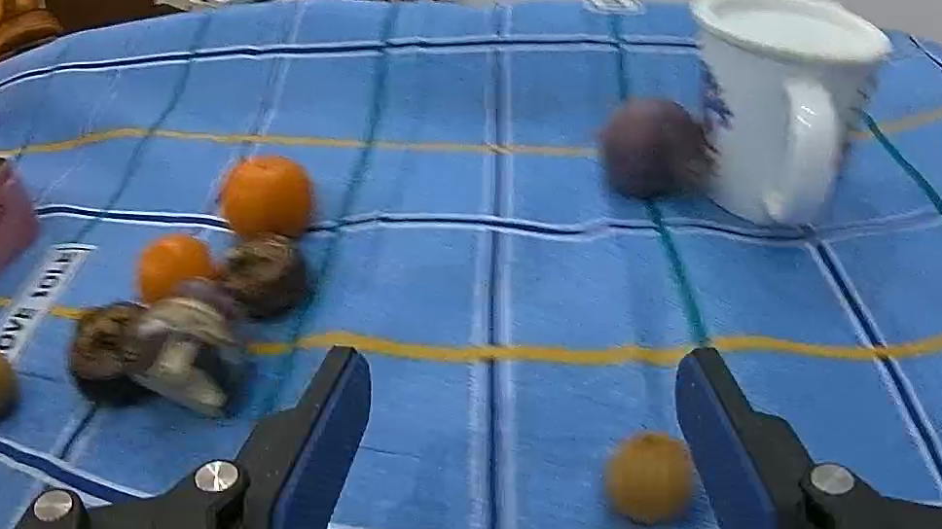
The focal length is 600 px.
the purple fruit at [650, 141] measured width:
0.051 meters
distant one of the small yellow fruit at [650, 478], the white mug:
the white mug
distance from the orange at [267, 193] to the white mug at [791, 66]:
0.234 meters
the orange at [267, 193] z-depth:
0.253 meters
